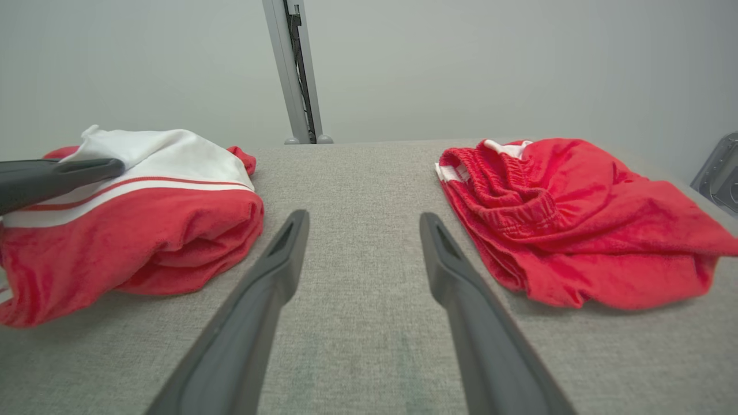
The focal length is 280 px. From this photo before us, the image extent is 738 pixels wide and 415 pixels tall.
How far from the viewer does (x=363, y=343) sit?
0.146m

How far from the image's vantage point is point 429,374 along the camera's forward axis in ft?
0.440

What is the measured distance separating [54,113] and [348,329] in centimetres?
92.8

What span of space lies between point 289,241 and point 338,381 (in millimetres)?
87

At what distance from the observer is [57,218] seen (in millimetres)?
143

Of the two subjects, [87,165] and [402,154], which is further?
[402,154]

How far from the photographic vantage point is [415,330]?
15.1 centimetres

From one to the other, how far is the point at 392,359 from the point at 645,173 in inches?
13.20

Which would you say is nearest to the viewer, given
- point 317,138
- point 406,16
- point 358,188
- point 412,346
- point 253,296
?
point 253,296

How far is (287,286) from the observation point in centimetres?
8.1

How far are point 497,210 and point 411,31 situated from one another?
0.489m

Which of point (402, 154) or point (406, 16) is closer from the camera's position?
point (402, 154)

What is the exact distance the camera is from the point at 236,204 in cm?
18.6

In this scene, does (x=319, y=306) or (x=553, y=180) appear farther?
(x=553, y=180)

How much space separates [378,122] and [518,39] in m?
0.313

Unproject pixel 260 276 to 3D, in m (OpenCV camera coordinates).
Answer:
(-0.028, 0.020, 0.075)

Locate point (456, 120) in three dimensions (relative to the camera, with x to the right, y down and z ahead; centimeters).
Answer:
(19.8, -18.5, 62.8)

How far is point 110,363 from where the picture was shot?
14.2 cm

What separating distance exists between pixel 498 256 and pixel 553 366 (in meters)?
0.062

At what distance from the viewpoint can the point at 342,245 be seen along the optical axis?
20.2 cm

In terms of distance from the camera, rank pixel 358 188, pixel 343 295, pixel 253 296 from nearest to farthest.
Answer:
pixel 253 296
pixel 343 295
pixel 358 188

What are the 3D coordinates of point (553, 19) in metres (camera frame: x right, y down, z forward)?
(0.342, -0.339, 0.506)

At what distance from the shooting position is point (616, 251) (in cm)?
16.5
